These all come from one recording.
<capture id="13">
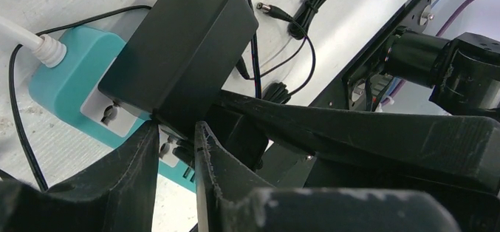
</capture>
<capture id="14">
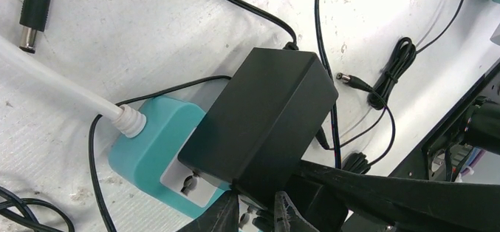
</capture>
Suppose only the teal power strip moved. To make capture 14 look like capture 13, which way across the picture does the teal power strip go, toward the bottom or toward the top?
toward the top
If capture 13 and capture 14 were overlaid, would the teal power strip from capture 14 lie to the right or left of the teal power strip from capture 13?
right
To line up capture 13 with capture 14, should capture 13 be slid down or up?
down
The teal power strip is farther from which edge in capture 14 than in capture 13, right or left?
left
